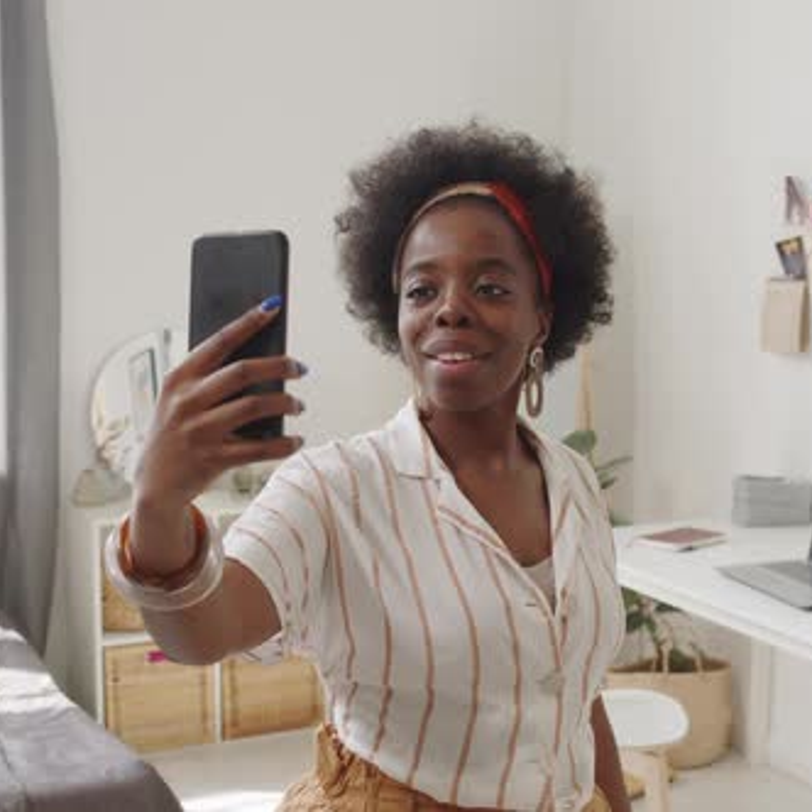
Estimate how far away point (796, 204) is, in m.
3.758
